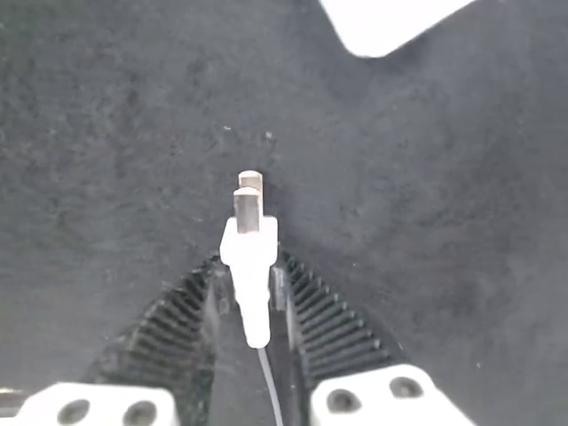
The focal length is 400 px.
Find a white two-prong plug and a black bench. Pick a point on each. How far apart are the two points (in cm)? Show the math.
White two-prong plug: at (249, 253), depth ≈ 11.0 cm
Black bench: at (107, 106), depth ≈ 10.5 cm
Difference across the image ≈ 5.3 cm
Depth difference = 11.0 - 10.5 = 0.5 cm
Total distance = sqrt(difference across the image^2 + depth difference^2) = sqrt(5.3^2 + 0.5^2) = 5.3 cm
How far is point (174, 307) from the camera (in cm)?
9.8
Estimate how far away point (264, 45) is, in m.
0.10
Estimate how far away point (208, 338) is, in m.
0.09
